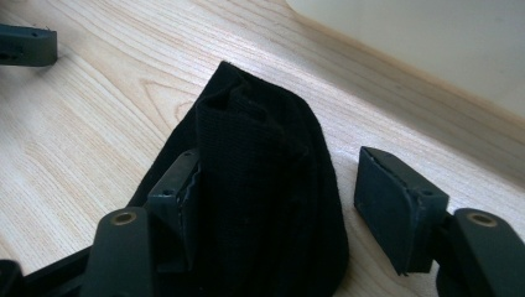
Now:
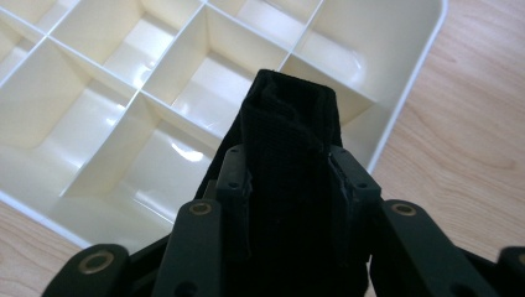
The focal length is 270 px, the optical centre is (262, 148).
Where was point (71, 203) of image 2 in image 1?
out of view
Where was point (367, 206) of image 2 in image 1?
on the gripper
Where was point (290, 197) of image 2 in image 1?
moved
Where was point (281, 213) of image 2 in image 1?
moved
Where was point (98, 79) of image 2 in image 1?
out of view
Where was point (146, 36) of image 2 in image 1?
out of view
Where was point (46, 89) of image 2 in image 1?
out of view
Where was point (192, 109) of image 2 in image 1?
out of view
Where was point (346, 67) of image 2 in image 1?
out of view
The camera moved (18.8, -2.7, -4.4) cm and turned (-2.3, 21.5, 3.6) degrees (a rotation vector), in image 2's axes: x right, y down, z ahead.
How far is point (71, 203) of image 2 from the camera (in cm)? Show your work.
Match in image 1: out of view, so can't triangulate
Depth by eye ≈ 12.5 cm
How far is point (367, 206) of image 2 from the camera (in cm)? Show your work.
Match in image 1: it moves with the camera, so can't triangulate
Depth by eye ≈ 7.2 cm
